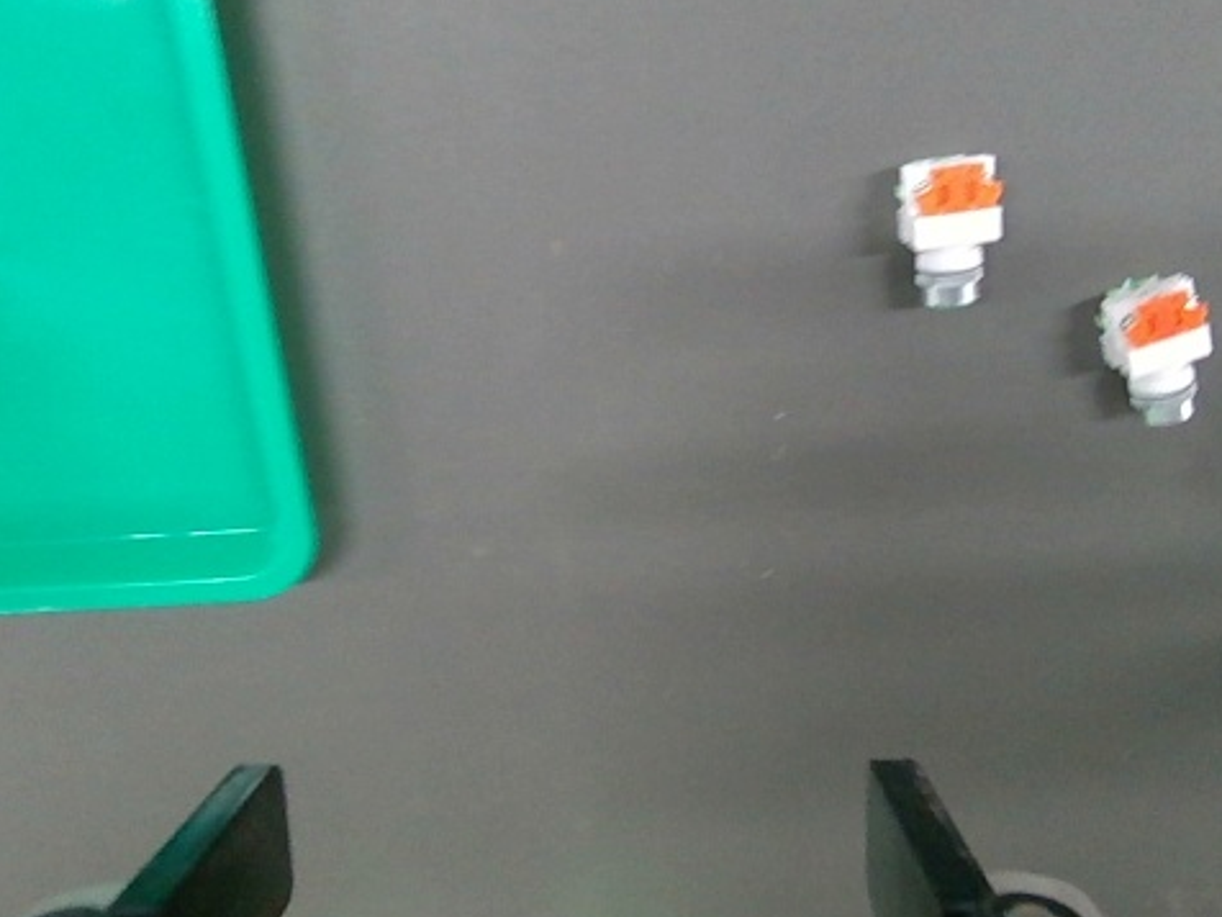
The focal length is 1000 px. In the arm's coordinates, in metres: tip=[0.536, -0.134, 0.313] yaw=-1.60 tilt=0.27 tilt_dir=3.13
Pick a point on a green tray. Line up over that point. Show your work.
Green tray: pixel (57, 422)
Where the gripper would land: (616, 343)
Offset right in the picture ≈ -0.268 m
Offset up in the picture ≈ -0.032 m
Picture right, in the arm's axes = (cos(yaw), sin(yaw)) = (cos(-1.60), sin(-1.60)) = (-0.029, -1.000)
Picture up, in the arm's axes = (-sin(yaw), cos(yaw)) = (1.000, -0.029)
Move = offset right × picture right + offset up × picture up = -0.268 × (-0.029, -1.000) + (-0.032) × (1.000, -0.029) = (-0.024, 0.269) m
Target = tip + move = (0.536, -0.134) + (-0.024, 0.269) = (0.512, 0.135) m
Length of the move = √((-0.024)² + 0.269²) = 0.270 m
Already lined up (within 0.02 m)? 0.270 ≥ 0.02, so no
